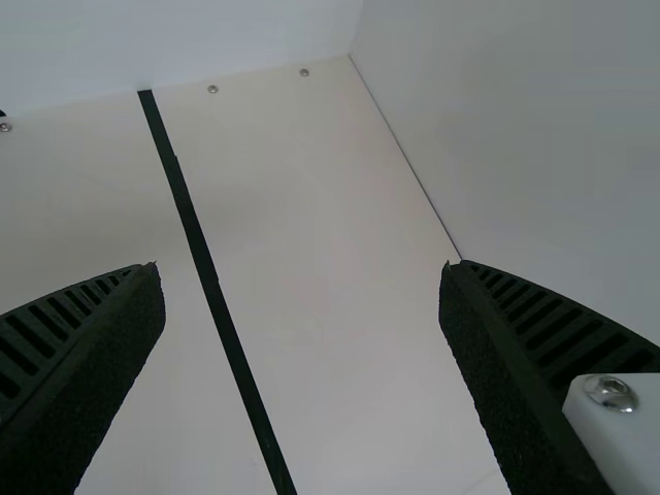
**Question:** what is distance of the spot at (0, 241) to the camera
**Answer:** around 43.8 cm

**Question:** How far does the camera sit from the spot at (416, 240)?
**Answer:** around 53.9 cm

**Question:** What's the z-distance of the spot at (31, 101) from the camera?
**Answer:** around 49.6 cm

